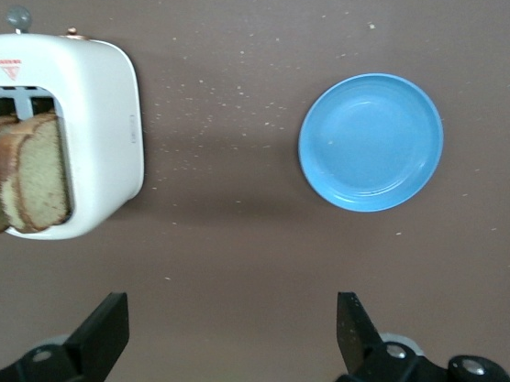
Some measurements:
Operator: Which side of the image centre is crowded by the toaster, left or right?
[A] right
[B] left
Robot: [B]
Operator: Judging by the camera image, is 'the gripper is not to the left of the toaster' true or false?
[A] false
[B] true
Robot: [B]
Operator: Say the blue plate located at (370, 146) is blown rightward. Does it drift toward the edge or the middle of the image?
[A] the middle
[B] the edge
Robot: [B]
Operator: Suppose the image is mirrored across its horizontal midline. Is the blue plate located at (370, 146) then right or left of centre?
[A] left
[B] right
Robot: [B]
